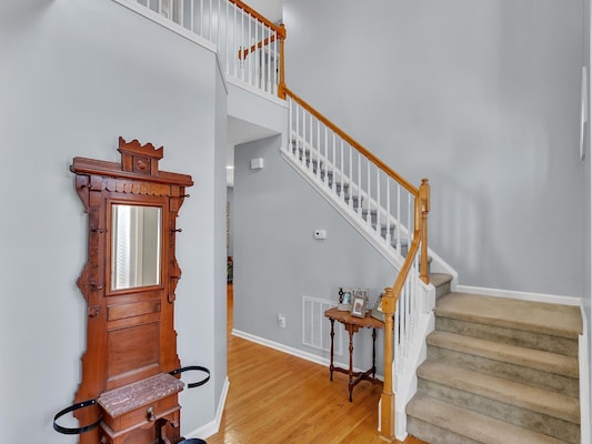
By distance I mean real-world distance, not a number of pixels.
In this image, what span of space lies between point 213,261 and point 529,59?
3.62m

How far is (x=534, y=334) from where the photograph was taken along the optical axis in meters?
2.45

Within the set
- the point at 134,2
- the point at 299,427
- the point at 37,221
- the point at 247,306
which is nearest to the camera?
the point at 37,221

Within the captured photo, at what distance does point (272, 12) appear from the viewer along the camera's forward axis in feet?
20.5

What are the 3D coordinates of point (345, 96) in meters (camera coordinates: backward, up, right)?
(-4.78, 1.82, 0.73)

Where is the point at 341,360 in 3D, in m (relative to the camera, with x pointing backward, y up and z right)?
(-3.52, -1.50, 0.49)

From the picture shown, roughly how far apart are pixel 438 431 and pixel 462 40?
3893 mm

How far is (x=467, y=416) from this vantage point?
7.45ft

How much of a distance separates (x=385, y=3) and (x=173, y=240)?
4200mm

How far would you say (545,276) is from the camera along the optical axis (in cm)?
320

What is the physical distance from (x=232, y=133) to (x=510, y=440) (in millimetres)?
3844

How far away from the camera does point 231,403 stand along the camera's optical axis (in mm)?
2807

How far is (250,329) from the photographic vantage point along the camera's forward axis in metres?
4.37

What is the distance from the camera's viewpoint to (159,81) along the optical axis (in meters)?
2.18

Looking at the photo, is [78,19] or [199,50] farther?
[199,50]

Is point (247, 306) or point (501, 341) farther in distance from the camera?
point (247, 306)

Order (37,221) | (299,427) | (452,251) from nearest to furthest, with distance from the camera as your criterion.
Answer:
(37,221) → (299,427) → (452,251)

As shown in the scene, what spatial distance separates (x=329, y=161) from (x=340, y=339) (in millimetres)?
2203

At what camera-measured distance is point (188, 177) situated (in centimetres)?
221

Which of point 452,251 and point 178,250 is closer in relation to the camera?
point 178,250

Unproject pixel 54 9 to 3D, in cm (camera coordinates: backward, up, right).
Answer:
(-176, 111, -126)

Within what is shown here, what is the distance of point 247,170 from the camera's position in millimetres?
4464

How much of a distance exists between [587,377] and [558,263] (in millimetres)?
1516
